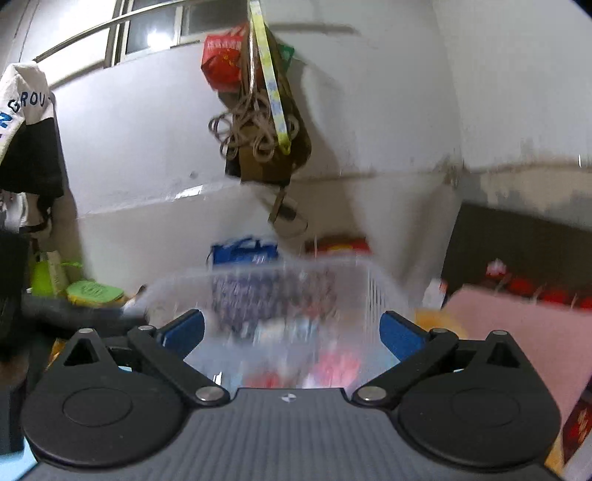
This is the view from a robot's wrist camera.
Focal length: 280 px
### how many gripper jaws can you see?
There are two gripper jaws.

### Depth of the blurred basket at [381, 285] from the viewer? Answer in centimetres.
roughly 25.8 cm

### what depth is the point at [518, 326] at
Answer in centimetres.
roughly 52.2 cm

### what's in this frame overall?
A black two-jaw gripper with blue pads points at a blurry translucent white basket holding assorted items, in a cluttered room with scuffed white walls and bags hanging up.

